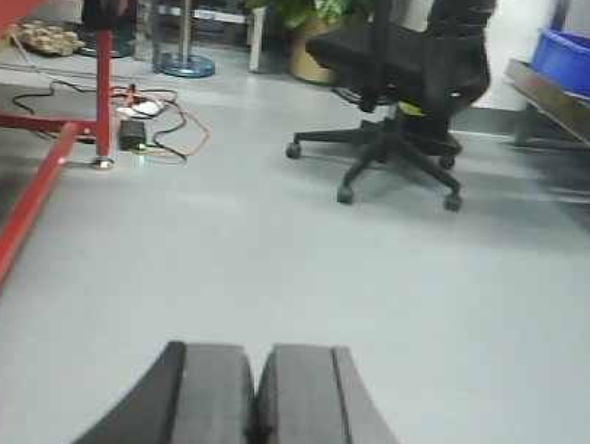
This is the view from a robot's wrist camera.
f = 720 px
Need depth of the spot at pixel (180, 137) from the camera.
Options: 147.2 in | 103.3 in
103.3 in

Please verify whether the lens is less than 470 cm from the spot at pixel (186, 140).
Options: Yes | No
Yes

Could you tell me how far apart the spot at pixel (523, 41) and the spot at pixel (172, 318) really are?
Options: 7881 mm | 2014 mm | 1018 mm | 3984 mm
2014 mm

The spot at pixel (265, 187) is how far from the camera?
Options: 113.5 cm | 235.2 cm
235.2 cm

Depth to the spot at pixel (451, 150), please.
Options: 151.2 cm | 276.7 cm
276.7 cm

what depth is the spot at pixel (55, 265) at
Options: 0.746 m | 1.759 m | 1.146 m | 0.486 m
1.759 m

